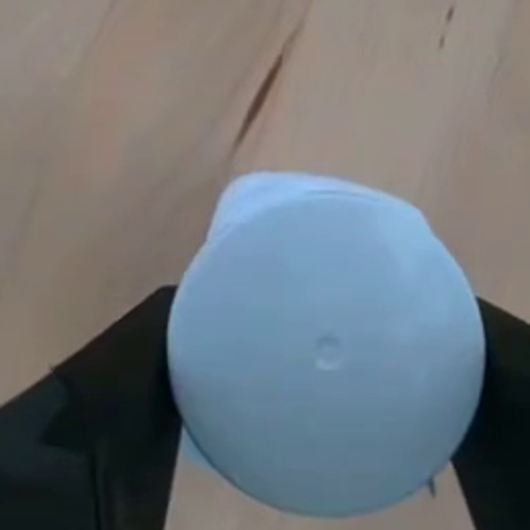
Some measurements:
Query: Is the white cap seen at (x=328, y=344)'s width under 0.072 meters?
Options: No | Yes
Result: Yes
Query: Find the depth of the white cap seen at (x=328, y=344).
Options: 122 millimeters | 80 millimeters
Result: 80 millimeters
